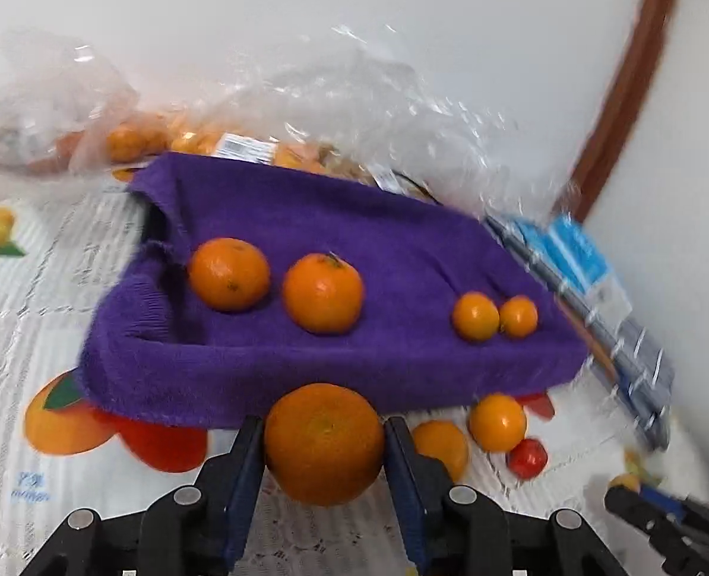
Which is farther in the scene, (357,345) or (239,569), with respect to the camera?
(357,345)

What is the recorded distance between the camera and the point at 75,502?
0.08 metres

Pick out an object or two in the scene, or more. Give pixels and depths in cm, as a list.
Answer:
- purple towel-lined tray (389, 242): 33.0 cm

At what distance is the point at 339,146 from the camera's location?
407mm

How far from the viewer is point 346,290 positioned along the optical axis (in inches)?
7.31

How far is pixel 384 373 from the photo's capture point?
0.512 ft

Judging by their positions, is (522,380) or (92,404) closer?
(92,404)

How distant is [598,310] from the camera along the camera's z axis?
15.03 inches

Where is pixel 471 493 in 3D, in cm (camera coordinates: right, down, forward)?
(2.9, 4.8, 7.4)

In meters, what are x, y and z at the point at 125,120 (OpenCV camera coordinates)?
(-0.223, -0.178, 0.289)

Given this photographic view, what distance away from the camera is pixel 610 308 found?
37.8 cm

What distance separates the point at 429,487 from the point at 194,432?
0.322 feet

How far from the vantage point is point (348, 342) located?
0.662 feet

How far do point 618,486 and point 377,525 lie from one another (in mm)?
158

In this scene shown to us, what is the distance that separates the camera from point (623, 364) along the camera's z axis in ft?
0.94

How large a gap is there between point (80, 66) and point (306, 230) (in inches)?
8.62

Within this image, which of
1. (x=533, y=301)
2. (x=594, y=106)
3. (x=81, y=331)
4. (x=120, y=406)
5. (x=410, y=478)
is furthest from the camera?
(x=594, y=106)

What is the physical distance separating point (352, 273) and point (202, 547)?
152mm
